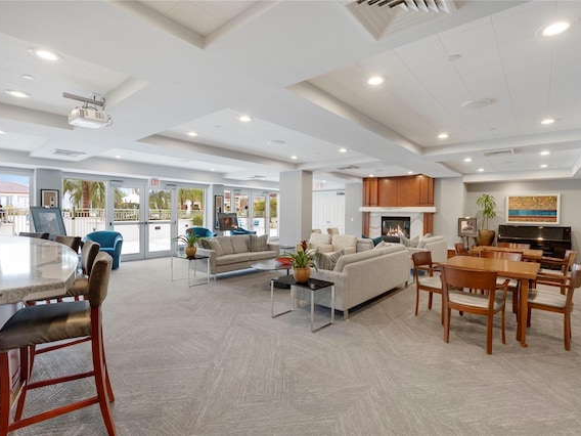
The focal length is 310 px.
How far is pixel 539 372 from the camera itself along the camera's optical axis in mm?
2609

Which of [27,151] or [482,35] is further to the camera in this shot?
[27,151]

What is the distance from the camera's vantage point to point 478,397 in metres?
2.26

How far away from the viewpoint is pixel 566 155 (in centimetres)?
601

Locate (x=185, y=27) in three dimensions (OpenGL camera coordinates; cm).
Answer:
(-67, 123, -201)

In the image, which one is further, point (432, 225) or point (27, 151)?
point (432, 225)

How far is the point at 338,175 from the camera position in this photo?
31.0 feet

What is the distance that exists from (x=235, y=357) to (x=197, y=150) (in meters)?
4.01

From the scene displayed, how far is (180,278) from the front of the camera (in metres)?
6.21

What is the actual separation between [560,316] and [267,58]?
4716 mm

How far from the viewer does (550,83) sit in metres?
2.91

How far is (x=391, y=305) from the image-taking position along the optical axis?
4.43 m

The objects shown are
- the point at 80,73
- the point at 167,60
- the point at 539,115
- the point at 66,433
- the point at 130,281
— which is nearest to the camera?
the point at 66,433

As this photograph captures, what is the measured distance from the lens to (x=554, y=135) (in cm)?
451

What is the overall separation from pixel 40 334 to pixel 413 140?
5232mm

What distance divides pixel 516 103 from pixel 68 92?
4915mm

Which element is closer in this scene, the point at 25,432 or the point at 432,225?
the point at 25,432

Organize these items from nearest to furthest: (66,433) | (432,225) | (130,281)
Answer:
(66,433) → (130,281) → (432,225)

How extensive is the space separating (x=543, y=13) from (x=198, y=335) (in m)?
3.93

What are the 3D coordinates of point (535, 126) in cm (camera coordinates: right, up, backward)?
(341, 128, -425)

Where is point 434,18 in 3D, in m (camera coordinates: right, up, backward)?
(0.83, 1.15, -1.77)

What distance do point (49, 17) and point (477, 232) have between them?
9.48 metres

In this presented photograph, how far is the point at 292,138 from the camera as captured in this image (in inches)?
207
